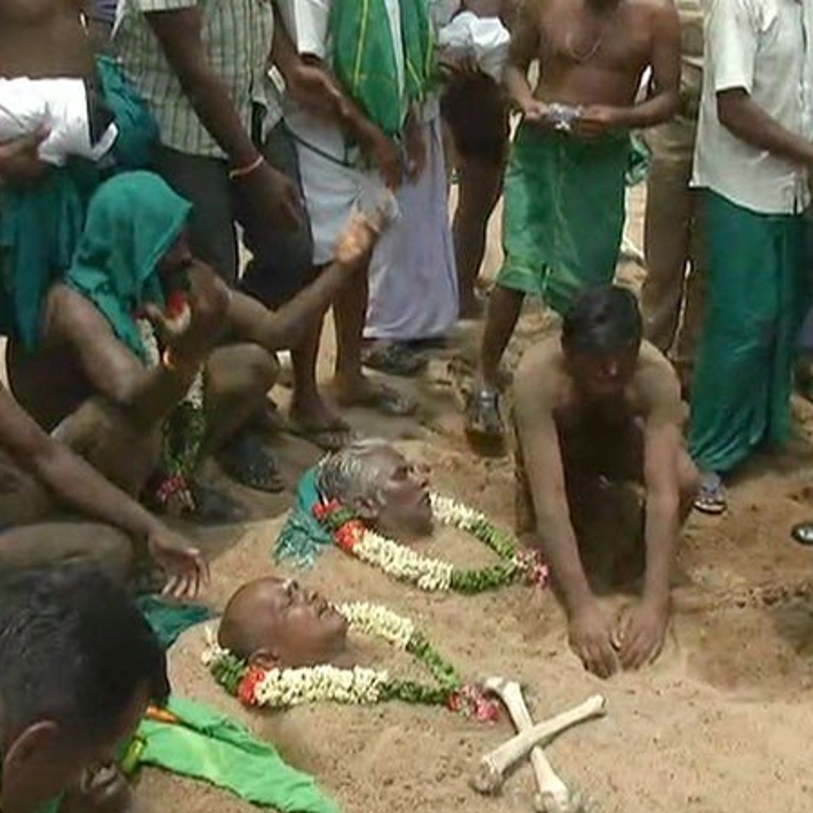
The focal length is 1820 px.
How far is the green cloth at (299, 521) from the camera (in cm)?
498.0
